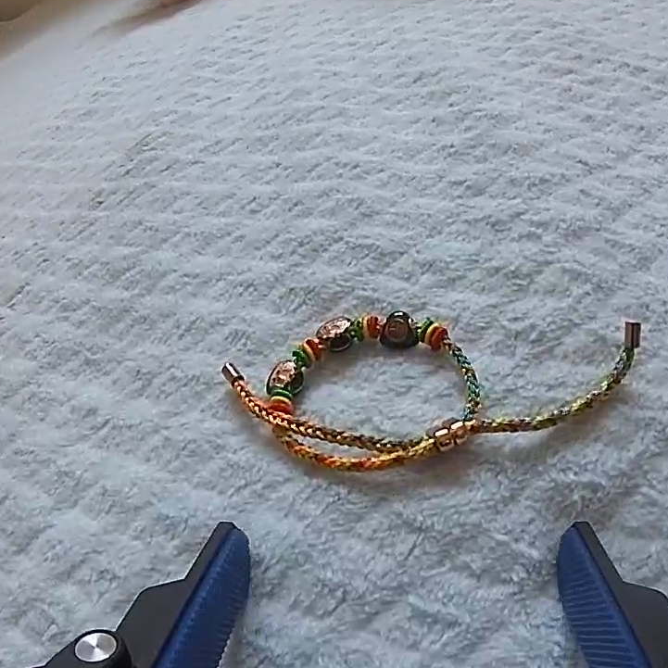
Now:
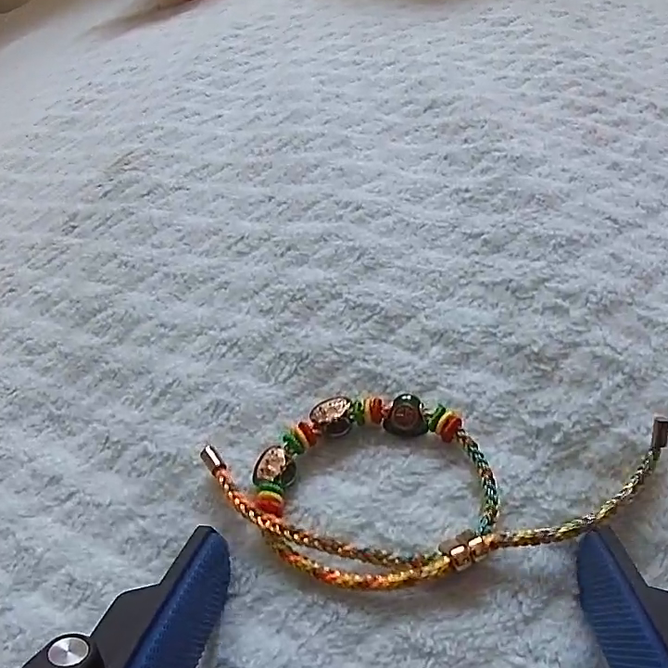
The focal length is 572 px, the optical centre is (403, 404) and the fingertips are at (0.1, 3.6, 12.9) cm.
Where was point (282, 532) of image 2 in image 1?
[290, 425]
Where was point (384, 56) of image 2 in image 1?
[376, 37]
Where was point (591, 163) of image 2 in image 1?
[566, 117]
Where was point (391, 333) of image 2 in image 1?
[386, 266]
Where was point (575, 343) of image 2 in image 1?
[548, 261]
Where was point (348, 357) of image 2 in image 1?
[349, 287]
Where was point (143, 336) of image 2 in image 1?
[168, 286]
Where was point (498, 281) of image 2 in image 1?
[480, 218]
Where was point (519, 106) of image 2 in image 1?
[500, 71]
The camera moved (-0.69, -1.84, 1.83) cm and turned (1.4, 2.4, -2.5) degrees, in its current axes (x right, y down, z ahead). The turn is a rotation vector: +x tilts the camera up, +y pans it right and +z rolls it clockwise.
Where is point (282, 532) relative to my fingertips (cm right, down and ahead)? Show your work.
In image 1: (290, 425)
Lens distortion: small
Corrected for the turn = (290, 425) rotated by (-1.4, -2.4, 2.5) degrees = (264, 434)
Parallax in y = 434 − 532 = -98 px
Pixels from centre = 434 − 404 = 30 px
Depth = (focal length × move down − pixels from centre × move ahead) / parallax = (572 × (-1.84) − 30 × 1.83) / (-98) = (-1052.48 − 54.9) / (-98) = -1107.38 / (-98) = 11.3 cm
Right of the camera ≈ -2.5 cm
Down from the camera ≈ 2.6 cm
Offset = (right, down, depth) − fingertips = (-2.5, 2.6, 11.3) − (0.1, 3.6, 12.9) = (-2.6, -1.0, -1.6) cm
Between the fingers? maybe
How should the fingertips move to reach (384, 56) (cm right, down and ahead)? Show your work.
In image 1: (376, 37)
Lens distortion: too large to triangulate
Depth ≈ 24.1 cm
Right of the camera ≈ -1.0 cm
Down from the camera ≈ -16.9 cm
Offset = (right, down, depth) − fingertips = (-1.0, -16.9, 24.1) − (0.1, 3.6, 12.9) = (-1.1, -20.5, 11.2) cm
Between the fingers? no
